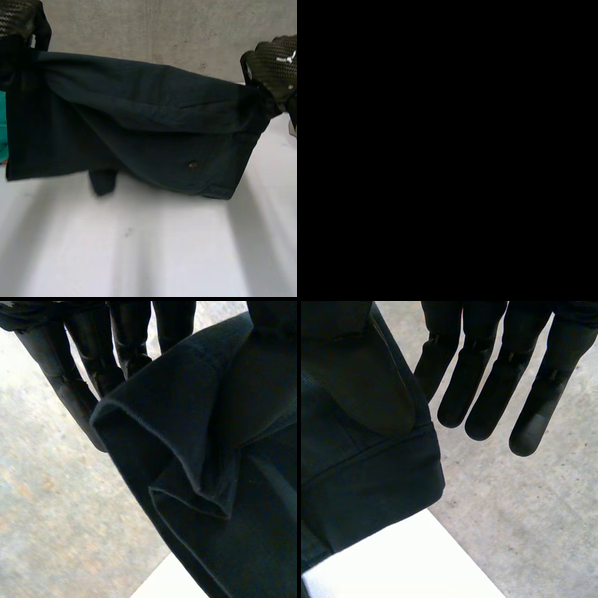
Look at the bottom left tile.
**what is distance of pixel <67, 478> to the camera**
71.0 centimeters, roughly.

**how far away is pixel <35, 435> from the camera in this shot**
The depth is 68.8 centimeters.

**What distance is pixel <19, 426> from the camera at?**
That's 67.6 centimeters.

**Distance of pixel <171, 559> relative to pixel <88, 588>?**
~25.9 centimeters

